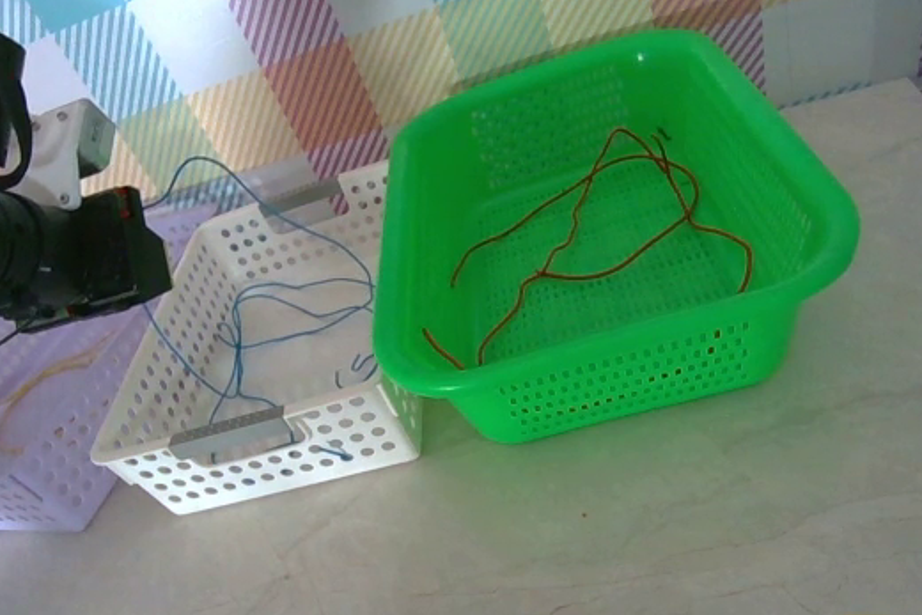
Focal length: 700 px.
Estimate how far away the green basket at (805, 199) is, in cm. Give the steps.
Real size ≈ 26.7 cm
Opposite edges: (376, 289), (830, 175)
Size in pixels = √((830 − 376)² + (289 − 175)²) = 468 px
Distance = focal length × real size ÷ size in pixels = 700 × 26.7 ÷ 468 = 39.9 cm
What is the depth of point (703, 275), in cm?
49.2
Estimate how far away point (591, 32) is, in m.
0.607
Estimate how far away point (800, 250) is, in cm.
38.7
